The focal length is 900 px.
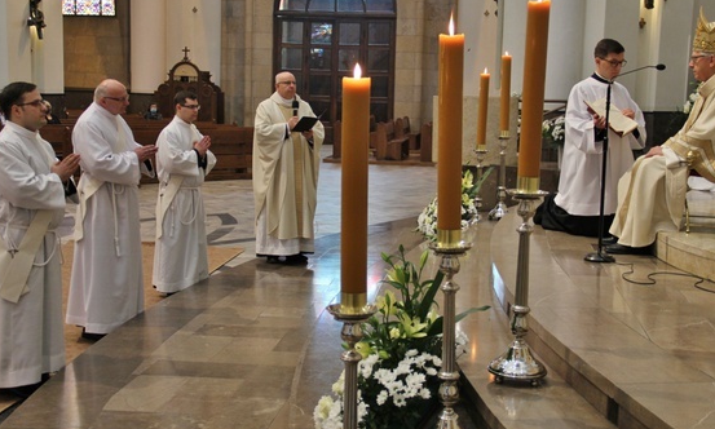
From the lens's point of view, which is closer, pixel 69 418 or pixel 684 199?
pixel 69 418

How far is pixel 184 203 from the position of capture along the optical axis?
7413 mm

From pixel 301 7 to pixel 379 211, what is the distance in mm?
13135

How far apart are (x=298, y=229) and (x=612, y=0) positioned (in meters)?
4.45

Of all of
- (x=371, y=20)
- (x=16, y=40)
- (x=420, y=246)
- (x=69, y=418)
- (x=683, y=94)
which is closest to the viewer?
(x=69, y=418)

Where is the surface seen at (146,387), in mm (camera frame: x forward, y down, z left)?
(4733, 909, 1110)

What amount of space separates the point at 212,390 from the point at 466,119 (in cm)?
566

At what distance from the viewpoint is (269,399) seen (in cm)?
456

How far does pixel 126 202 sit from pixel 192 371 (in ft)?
5.61

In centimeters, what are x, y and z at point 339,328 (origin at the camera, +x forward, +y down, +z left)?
(550, 70, 11)

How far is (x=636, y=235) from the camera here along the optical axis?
5590 mm

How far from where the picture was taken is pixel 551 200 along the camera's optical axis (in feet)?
22.5

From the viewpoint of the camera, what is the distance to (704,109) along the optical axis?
5.69 meters

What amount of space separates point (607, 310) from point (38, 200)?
10.3ft

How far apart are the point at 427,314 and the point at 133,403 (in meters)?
1.82

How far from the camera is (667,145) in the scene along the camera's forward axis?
18.6 feet

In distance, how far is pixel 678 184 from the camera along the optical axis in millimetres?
5540

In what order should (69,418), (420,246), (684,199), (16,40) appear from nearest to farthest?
(69,418) < (684,199) < (420,246) < (16,40)

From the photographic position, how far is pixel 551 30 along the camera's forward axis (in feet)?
34.4

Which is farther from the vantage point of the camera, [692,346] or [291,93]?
[291,93]

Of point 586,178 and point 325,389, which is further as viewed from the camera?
point 586,178

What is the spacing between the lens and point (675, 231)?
18.2 feet

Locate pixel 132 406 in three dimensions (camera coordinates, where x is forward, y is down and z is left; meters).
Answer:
(4.44, 0.95, 1.11)
